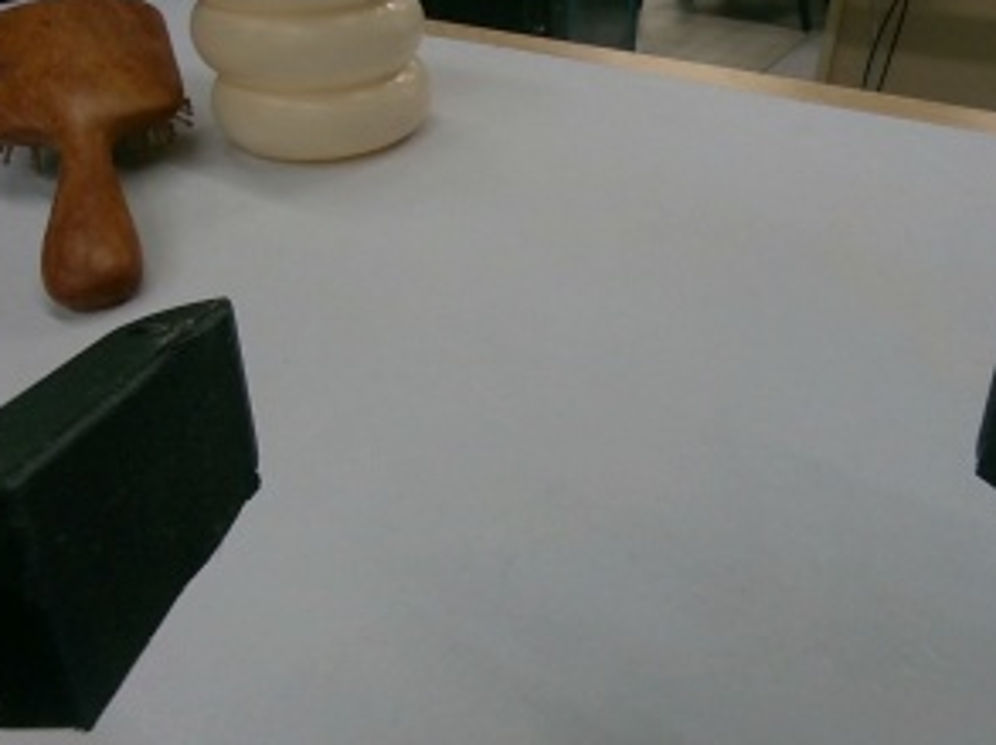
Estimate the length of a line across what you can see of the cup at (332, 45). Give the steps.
Real size ≈ 9.6 cm
Edge pixels: (195, 45), (419, 45)
Apparent size = 419 − 195 = 224 px
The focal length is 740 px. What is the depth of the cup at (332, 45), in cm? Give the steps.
Depth = focal length × real size ÷ apparent size = 740 × 9.6 ÷ 224 = 31.7 cm
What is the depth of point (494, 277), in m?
0.262
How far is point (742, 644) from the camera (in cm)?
15.0
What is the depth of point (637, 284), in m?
0.258
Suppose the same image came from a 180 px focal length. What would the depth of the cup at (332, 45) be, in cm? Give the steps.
Depth = focal length × real size ÷ apparent size = 180 × 9.6 ÷ 224 = 7.7 cm
